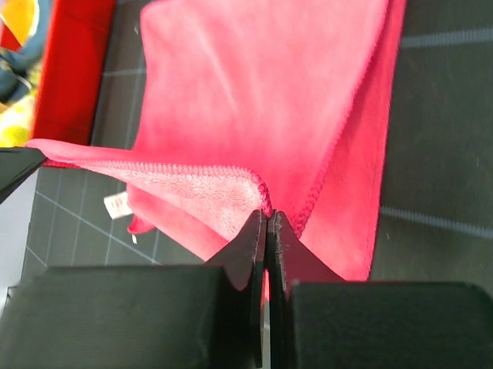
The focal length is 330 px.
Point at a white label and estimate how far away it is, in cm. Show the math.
Pixel: (116, 203)
Edges: (114, 195), (121, 217)
Size in the image = sqrt((121 - 114)^2 + (217 - 195)^2) = 23 px
True size ≈ 2.8 cm
Depth = focal length * true size / size in the image = 330 * 2.8 / 23 = 40.2 cm
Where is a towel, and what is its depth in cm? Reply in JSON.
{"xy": [266, 105], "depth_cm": 27.2}
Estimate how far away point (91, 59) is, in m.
0.470
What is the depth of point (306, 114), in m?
0.247
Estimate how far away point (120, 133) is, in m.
0.441
